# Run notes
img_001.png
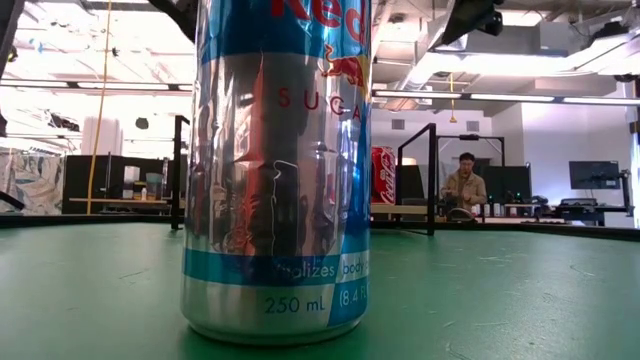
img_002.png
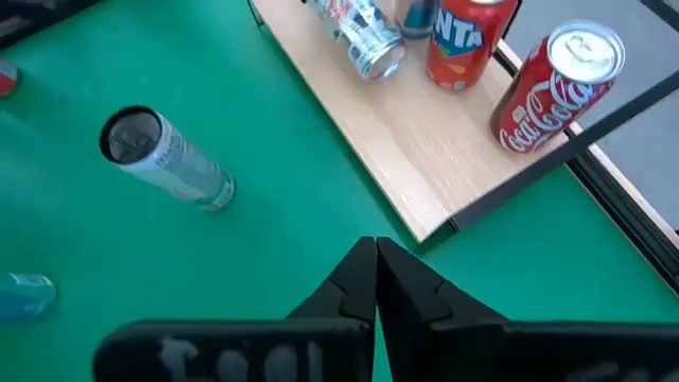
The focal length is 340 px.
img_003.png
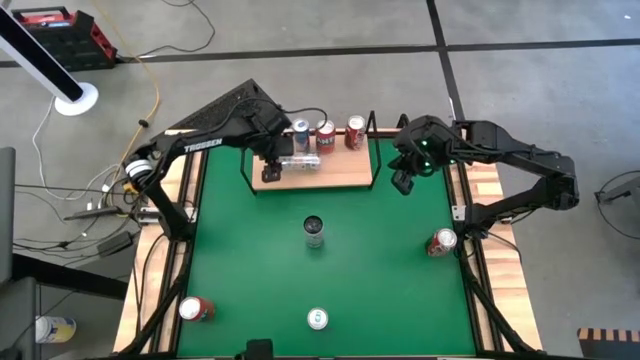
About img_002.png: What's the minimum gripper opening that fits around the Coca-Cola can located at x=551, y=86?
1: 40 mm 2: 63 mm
2
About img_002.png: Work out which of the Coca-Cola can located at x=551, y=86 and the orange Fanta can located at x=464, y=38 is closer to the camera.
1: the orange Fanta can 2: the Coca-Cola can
2
